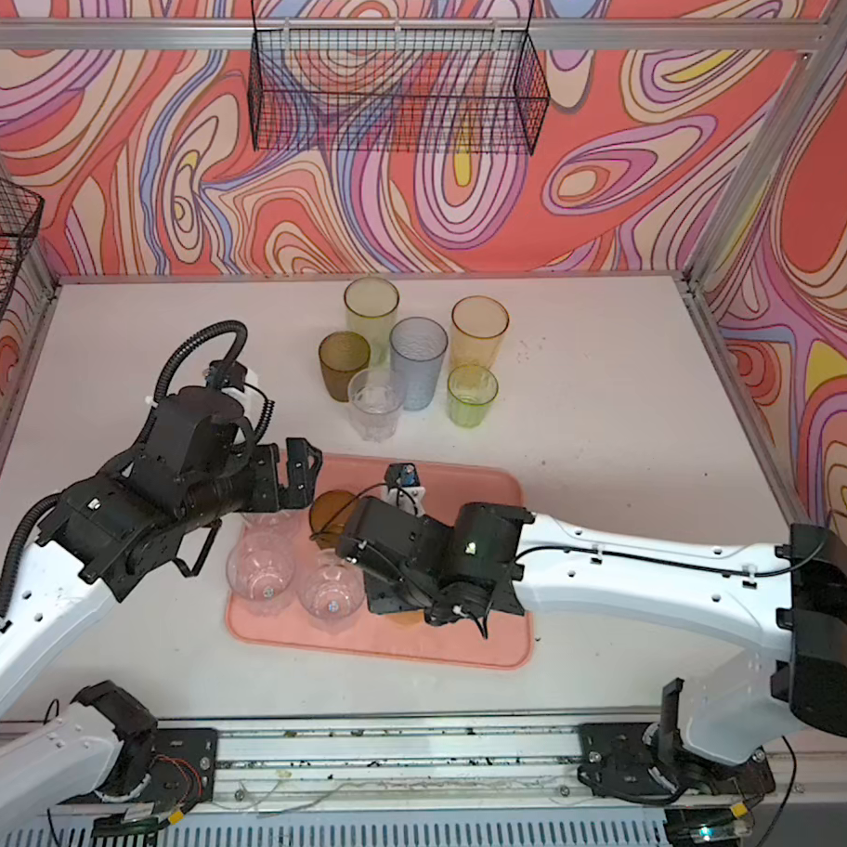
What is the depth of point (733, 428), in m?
1.05
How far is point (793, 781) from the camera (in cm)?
69.3
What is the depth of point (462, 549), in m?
0.54
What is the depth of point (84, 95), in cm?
100.3
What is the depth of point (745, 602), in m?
0.44
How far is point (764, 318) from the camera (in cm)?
109.0
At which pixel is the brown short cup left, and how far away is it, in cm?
(330, 513), 87.1 cm
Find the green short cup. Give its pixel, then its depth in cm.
(472, 388), 103.6 cm
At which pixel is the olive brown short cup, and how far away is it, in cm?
(342, 355), 103.2 cm
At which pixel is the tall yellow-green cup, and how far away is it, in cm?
(371, 305), 101.3 cm
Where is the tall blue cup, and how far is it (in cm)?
(416, 345), 102.9 cm
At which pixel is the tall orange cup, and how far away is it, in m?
(478, 321), 0.994 m
